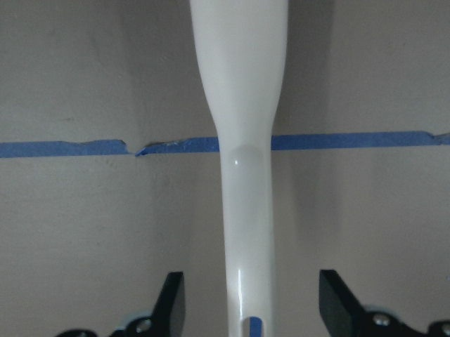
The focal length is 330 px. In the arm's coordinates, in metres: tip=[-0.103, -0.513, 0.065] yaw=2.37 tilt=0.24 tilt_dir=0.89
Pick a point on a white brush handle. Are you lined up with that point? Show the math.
White brush handle: pixel (240, 34)
Going straight down, the gripper lands at: (250, 286)
Gap right in the image ≈ -0.003 m
Gap up in the image ≈ 0.115 m
Image right, in the arm's axes = (cos(yaw), sin(yaw)) = (cos(2.37), sin(2.37)) = (-0.717, 0.697)
Image up, in the arm's axes = (-sin(yaw), cos(yaw)) = (-0.697, -0.717)
Move = gap right · image right + gap up · image up = -0.003 · (-0.717, 0.697) + 0.115 · (-0.697, -0.717) = (-0.078, -0.085) m
Goal = tip + move = (-0.103, -0.513) + (-0.078, -0.085) = (-0.181, -0.598) m
Length of the move = √((-0.078)² + (-0.085)²) = 0.115 m
Lined up (within 0.02 m)? 0.115 ≥ 0.02, so no
